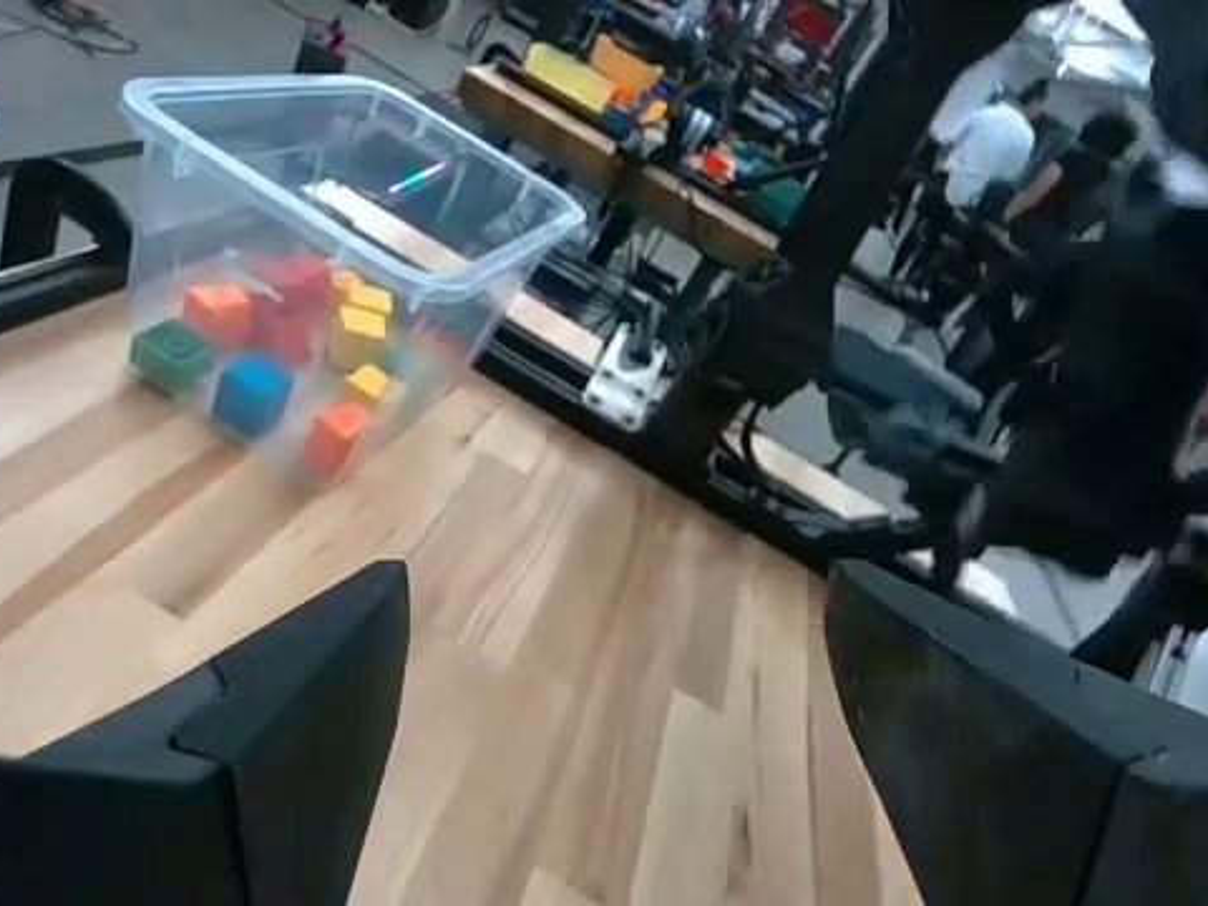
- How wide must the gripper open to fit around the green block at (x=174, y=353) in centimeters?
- roughly 3.9 cm
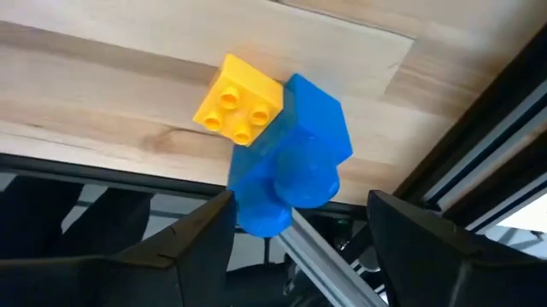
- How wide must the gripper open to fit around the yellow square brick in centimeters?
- roughly 3.1 cm
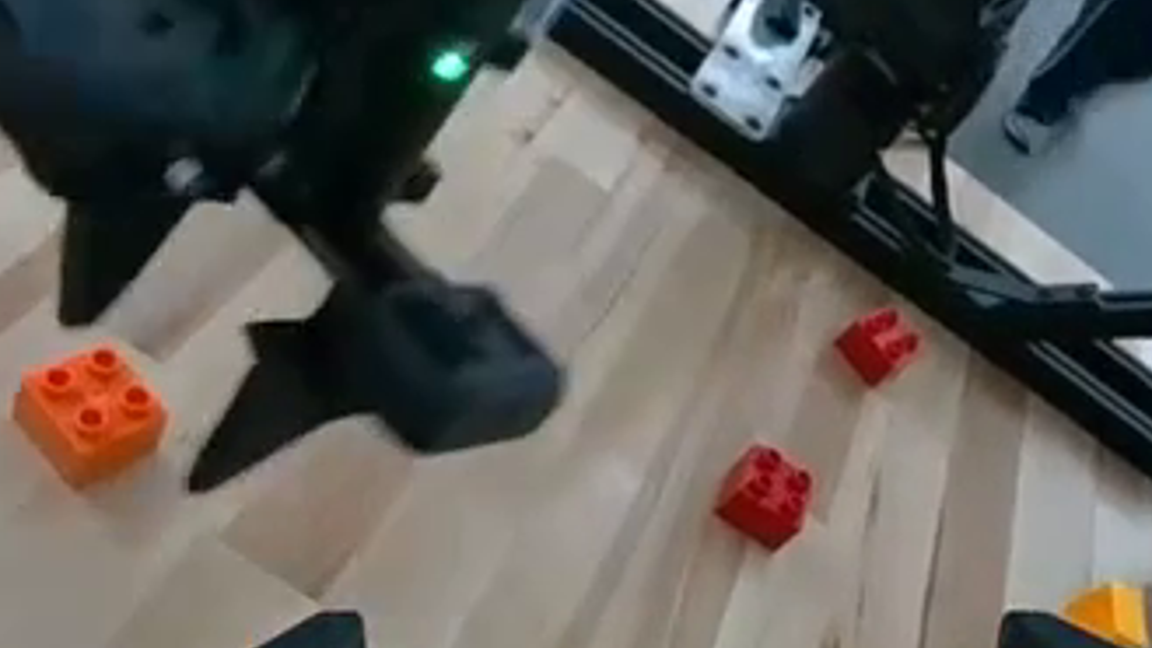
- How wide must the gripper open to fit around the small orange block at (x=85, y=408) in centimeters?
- roughly 3.6 cm
